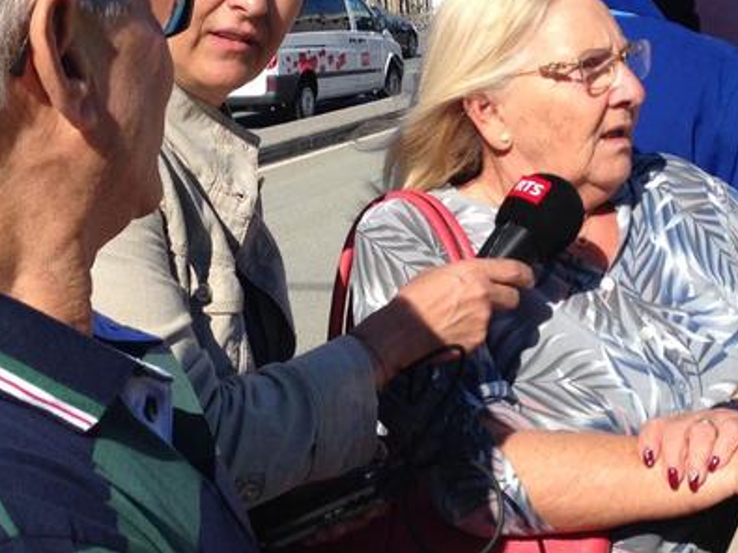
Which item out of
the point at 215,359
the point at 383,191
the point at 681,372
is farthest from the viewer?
the point at 383,191

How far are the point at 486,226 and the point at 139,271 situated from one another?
88 cm

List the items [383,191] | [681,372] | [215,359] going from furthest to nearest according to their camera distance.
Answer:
[383,191] > [681,372] > [215,359]

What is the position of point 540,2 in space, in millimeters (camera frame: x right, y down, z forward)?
(286, -456, 2680)

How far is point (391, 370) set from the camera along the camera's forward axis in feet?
7.22

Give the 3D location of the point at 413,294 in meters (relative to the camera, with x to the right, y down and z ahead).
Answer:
(0.06, 0.02, 2.23)

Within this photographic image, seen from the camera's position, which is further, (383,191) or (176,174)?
(383,191)

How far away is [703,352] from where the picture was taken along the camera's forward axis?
2.62 meters

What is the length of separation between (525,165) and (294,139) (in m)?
16.1

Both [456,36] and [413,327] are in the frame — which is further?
[456,36]

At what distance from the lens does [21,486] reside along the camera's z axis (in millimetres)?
1178

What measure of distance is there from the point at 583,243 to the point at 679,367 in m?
0.25

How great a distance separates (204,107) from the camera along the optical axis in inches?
91.3

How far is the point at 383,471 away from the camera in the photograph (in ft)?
7.59

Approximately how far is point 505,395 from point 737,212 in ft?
2.06

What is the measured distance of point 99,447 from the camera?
50.3 inches

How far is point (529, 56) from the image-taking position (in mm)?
2680

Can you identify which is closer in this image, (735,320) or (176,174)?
(176,174)

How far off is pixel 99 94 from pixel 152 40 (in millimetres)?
111

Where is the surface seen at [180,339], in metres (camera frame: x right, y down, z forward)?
(-0.22, 0.07, 1.91)

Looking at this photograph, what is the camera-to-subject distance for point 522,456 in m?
2.35

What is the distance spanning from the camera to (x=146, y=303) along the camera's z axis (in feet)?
6.26

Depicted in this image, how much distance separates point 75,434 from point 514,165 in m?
1.57
